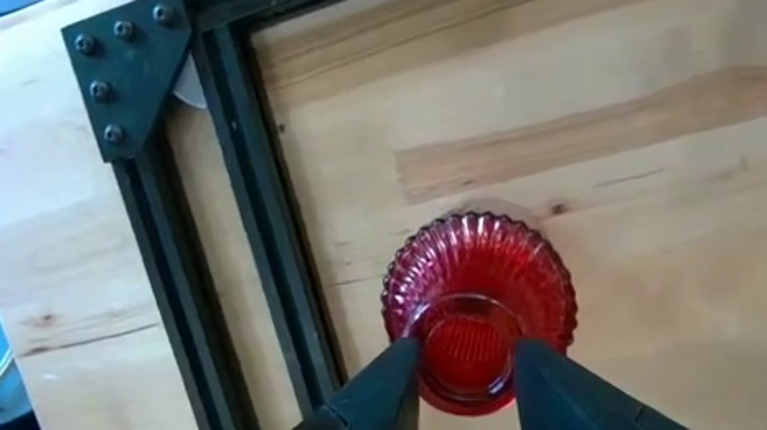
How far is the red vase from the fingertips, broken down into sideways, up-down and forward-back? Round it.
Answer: right 0 cm, up 1 cm, forward 2 cm
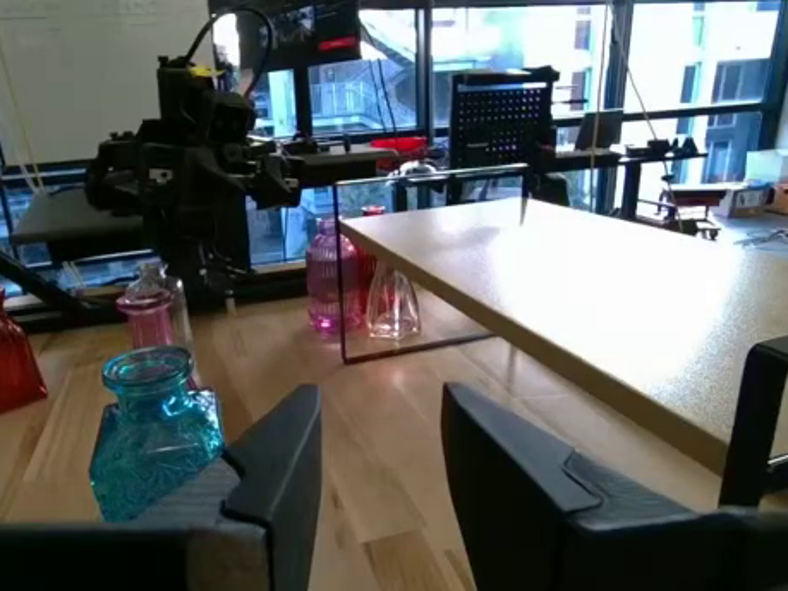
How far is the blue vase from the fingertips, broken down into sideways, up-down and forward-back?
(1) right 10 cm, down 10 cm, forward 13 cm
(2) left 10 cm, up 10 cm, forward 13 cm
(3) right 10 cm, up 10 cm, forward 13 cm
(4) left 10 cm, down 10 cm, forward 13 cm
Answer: (4)
